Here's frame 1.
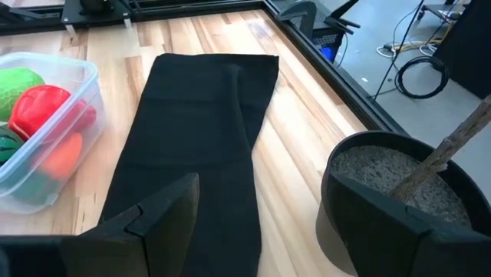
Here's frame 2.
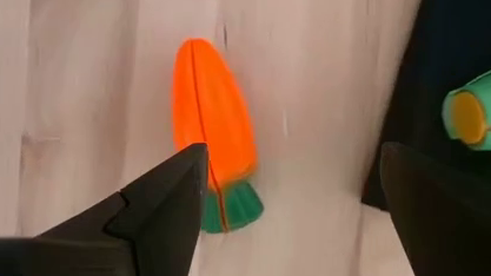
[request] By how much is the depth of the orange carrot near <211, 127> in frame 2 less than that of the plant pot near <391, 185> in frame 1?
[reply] 3.0 centimetres
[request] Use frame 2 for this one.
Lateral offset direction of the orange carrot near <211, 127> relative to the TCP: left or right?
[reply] left
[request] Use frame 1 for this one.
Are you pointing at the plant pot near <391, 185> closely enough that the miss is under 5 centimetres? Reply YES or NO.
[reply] NO
